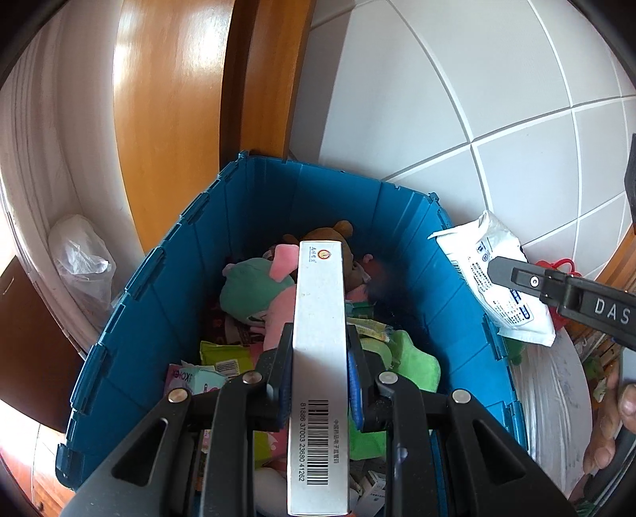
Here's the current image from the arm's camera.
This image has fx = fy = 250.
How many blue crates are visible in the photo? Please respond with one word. One
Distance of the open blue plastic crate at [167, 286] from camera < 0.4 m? Yes
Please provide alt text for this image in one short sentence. A robotic gripper holds a slim white box above a blue crate filled with soft toys and packages.
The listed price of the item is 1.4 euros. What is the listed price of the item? 1.4 euros
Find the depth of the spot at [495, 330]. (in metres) 0.221 m or so.
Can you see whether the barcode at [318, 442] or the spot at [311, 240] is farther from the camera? The spot at [311, 240] is the farther one.
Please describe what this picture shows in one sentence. The picture shows a black gripper grasping a long white box over a blue plastic crate of plush toys and assorted packages, with a white tiled surface behind it and part of a hand at the right edge.
